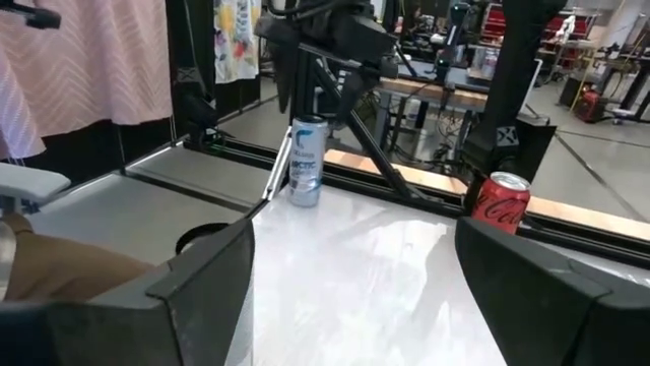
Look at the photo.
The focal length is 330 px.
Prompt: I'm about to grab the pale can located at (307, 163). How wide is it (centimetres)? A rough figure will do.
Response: 6 cm

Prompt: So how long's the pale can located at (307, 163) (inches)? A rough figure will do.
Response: 6 in

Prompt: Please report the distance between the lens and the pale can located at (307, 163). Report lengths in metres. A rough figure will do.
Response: 0.55 m

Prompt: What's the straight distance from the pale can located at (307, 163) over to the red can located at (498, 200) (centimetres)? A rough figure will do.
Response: 29 cm

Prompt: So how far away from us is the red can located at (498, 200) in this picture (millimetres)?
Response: 470 mm

